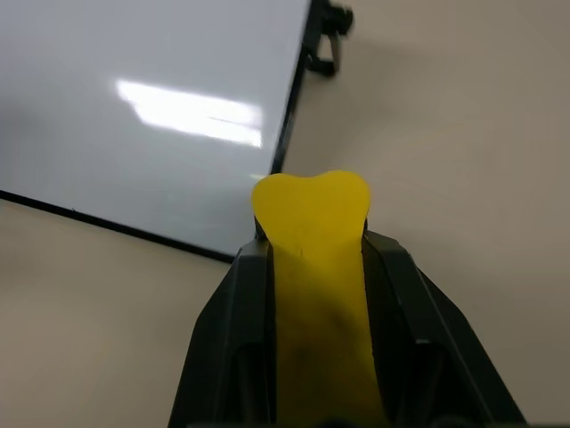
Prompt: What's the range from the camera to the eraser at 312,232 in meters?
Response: Roughly 0.094 meters from the viewpoint.

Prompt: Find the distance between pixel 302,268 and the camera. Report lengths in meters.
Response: About 0.089 meters from the camera.

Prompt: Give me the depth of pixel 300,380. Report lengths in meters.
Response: Maybe 0.080 meters.

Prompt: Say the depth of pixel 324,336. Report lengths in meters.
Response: 0.084 meters.

